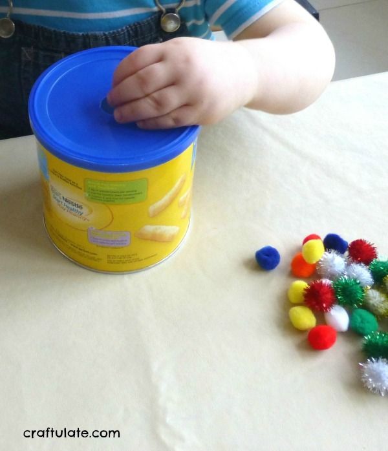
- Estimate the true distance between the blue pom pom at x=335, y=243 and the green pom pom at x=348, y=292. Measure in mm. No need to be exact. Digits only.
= 51
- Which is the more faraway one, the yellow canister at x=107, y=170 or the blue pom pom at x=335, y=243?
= blue pom pom
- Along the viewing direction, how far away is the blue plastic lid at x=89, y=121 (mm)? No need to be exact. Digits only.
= 570
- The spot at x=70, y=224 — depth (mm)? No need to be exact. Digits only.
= 600
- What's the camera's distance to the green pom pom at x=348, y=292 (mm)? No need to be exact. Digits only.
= 609
